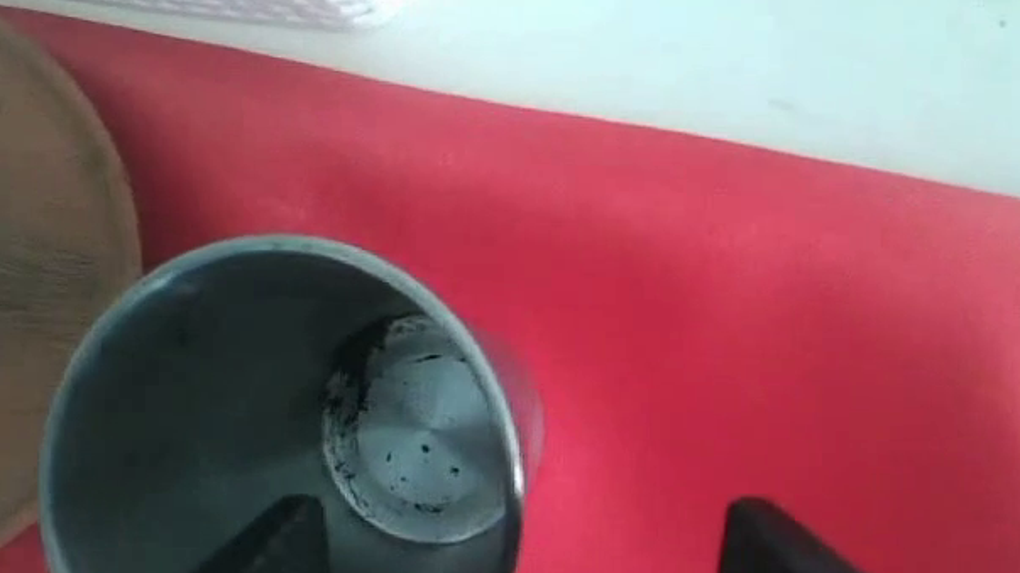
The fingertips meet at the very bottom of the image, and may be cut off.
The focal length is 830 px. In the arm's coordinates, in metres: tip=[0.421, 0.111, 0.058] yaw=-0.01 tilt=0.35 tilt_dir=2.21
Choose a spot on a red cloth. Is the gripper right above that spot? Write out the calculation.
Red cloth: pixel (831, 340)
Spot straight below the gripper: (531, 558)
Error right in the image ~ 0.049 m
Error up in the image ~ 0.028 m
Image right, in the arm's axes = (cos(yaw), sin(yaw)) = (cos(-0.01), sin(-0.01)) = (1.000, -0.010)
Image up, in the arm's axes = (-sin(yaw), cos(yaw)) = (0.010, 1.000)
Move = error right * image right + error up * image up = 0.049 * (1.000, -0.010) + 0.028 * (0.010, 1.000) = (0.049, 0.028) m
Goal = tip + move = (0.421, 0.111) + (0.049, 0.028) = (0.470, 0.139) m
Length of the move = sqrt(0.049**2 + 0.028**2) = 0.056 m
Lined up (within 0.02 m)? 0.056 >= 0.02, so no
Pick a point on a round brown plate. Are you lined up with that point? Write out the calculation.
Round brown plate: pixel (60, 222)
Spot straight below the gripper: (531, 558)
Error right in the image ~ -0.135 m
Error up in the image ~ 0.050 m
Image right, in the arm's axes = (cos(yaw), sin(yaw)) = (cos(-0.01), sin(-0.01)) = (1.000, -0.010)
Image up, in the arm's axes = (-sin(yaw), cos(yaw)) = (0.010, 1.000)
Move = error right * image right + error up * image up = -0.135 * (1.000, -0.010) + 0.050 * (0.010, 1.000) = (-0.135, 0.051) m
Goal = tip + move = (0.421, 0.111) + (-0.135, 0.051) = (0.286, 0.162) m
Length of the move = sqrt((-0.135)**2 + 0.051**2) = 0.144 m
Lined up (within 0.02 m)? 0.144 >= 0.02, so no
